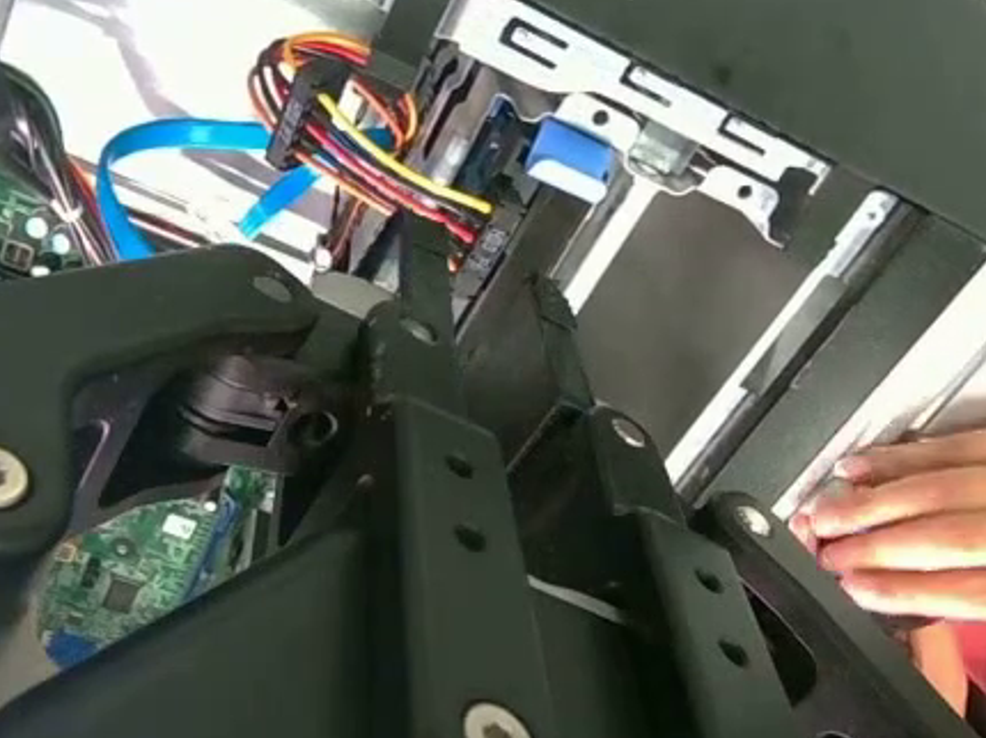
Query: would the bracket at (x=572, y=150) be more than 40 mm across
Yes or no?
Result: no
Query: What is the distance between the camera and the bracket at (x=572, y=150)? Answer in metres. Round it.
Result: 0.19 m
